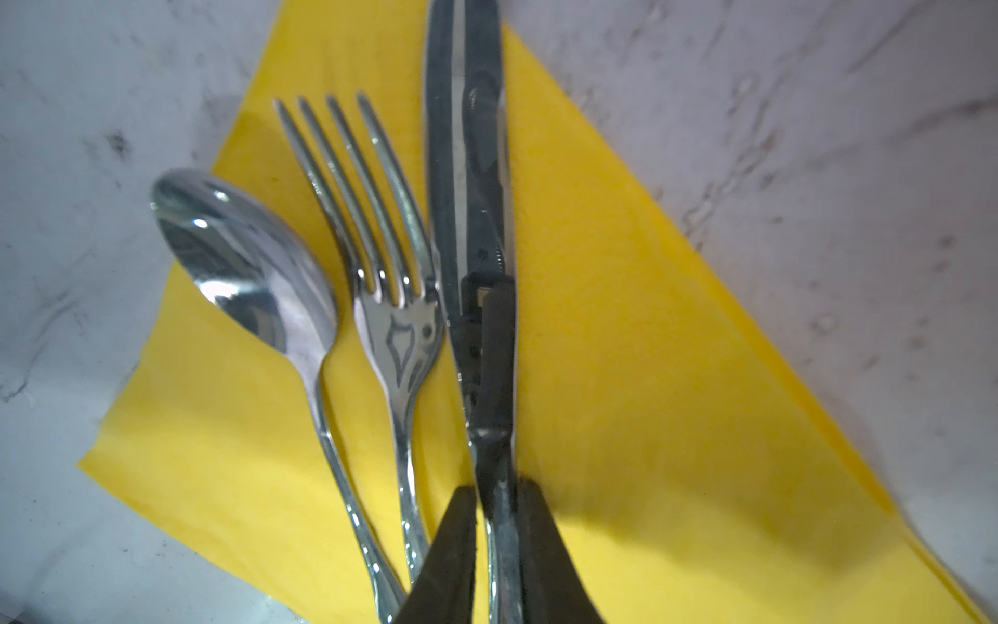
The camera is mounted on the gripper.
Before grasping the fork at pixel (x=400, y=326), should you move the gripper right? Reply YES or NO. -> NO
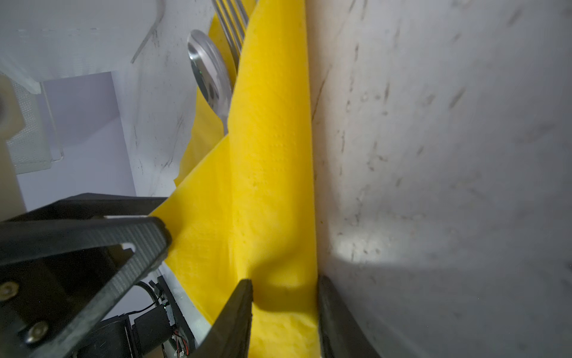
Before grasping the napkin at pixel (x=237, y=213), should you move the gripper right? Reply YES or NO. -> NO
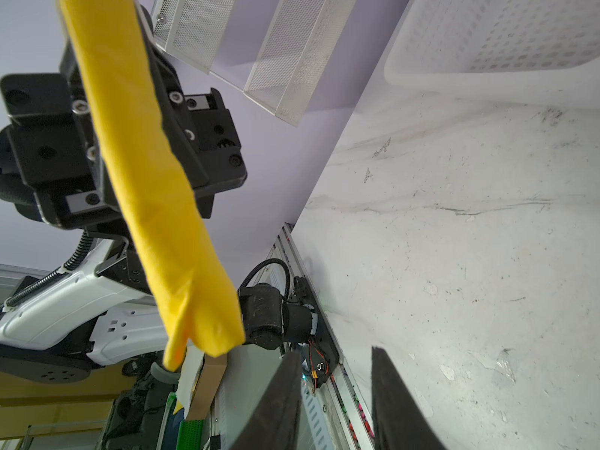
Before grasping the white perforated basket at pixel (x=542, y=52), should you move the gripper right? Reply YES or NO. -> YES
